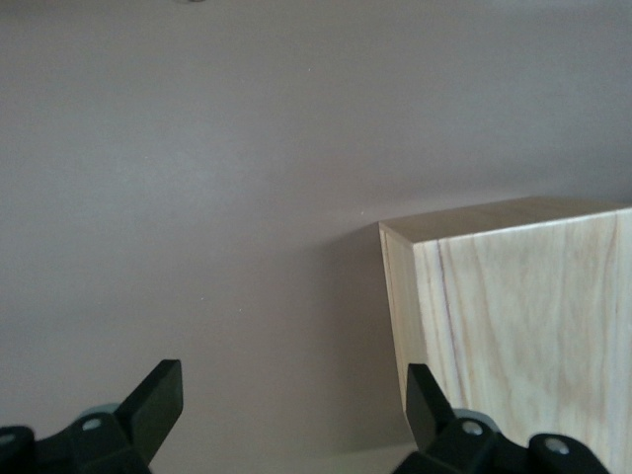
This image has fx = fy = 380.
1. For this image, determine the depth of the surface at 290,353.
25.8in
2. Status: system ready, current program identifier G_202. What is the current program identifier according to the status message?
G_202
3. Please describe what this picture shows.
The picture shows two black gripper fingers at the lower edge, with a pale wooden box-shaped object on the right against a plain grey surface.
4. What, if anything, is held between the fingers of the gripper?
Nothing is held between them.
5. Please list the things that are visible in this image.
A pale wooden box-shaped object, two black gripper fingers and a plain grey surface are visible.
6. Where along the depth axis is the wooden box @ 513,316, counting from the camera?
17.0in
